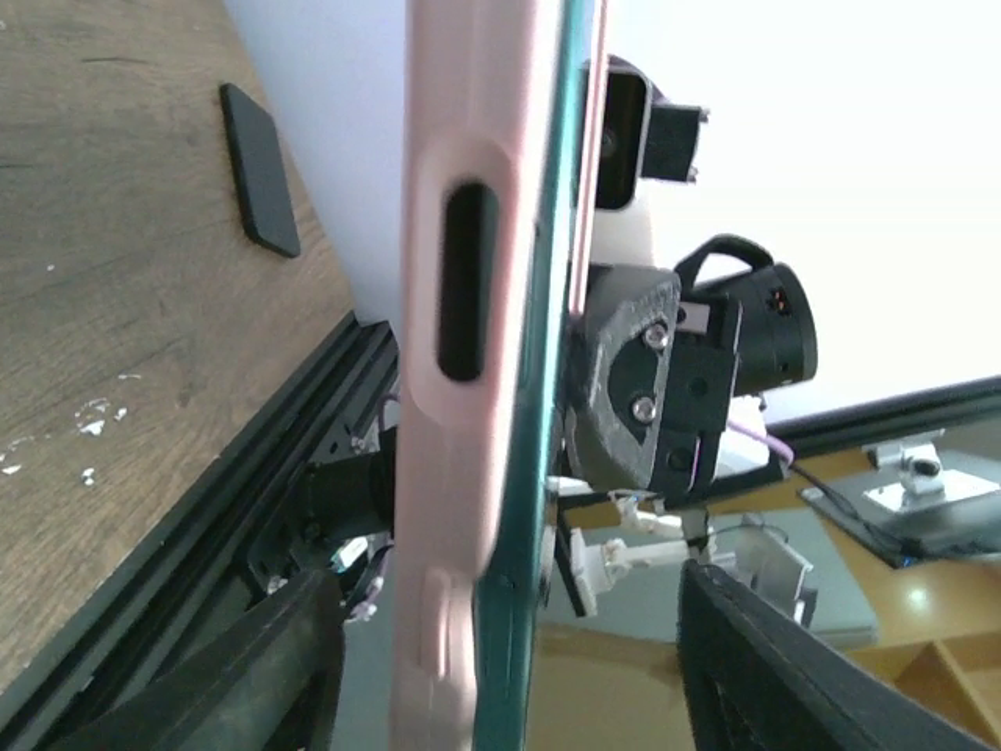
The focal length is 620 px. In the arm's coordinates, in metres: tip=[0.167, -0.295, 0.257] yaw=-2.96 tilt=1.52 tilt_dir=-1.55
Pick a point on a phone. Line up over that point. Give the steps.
Phone: pixel (485, 55)
Where the gripper would land: left of the picture
Gap right in the picture ~ -0.072 m (measured in the arm's xy plane; from this camera angle, the point appears right of the landing spot)
Gap up in the picture ~ -0.006 m
Picture right, in the arm's axes = (cos(yaw), sin(yaw)) = (cos(-2.96), sin(-2.96)) = (-0.984, -0.181)
Picture up, in the arm's axes = (-sin(yaw), cos(yaw)) = (0.181, -0.984)
Move = gap right * picture right + gap up * picture up = -0.072 * (-0.984, -0.181) + (-0.006) * (0.181, -0.984) = (0.070, 0.019) m
New position = tip + move = (0.167, -0.295) + (0.070, 0.019) = (0.237, -0.276) m
Length of the move = sqrt(0.070**2 + 0.019**2) = 0.073 m
Already lined up (within 0.02 m)? 0.073 >= 0.02, so no
